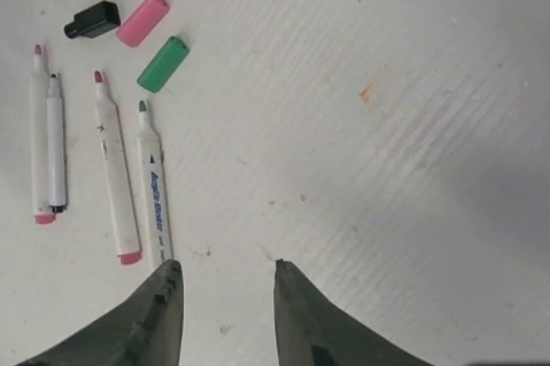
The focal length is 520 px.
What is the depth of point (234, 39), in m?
0.261
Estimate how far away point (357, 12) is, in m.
0.230
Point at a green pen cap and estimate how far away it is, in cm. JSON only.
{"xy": [173, 52], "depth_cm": 27.1}
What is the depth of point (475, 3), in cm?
20.8
